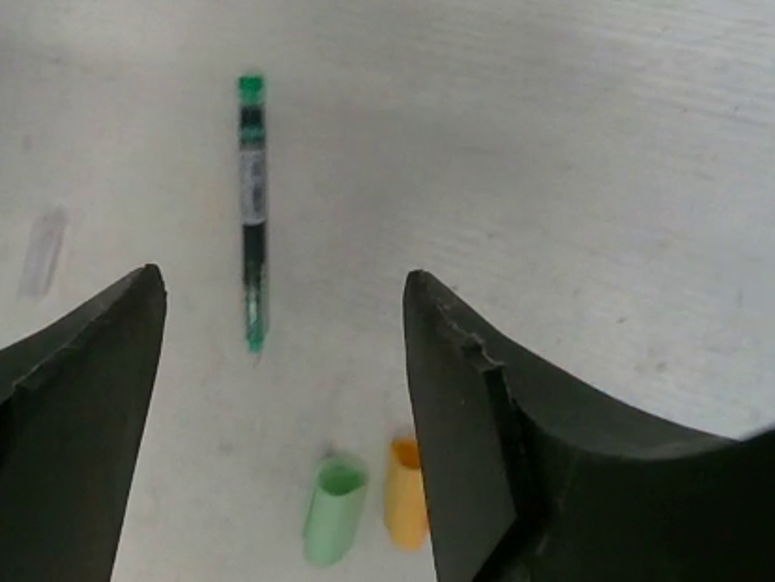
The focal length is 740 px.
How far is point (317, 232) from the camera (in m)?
0.300
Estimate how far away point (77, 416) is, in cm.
9.9
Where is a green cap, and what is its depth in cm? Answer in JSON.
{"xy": [339, 494], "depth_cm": 30.2}
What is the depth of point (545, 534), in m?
0.063
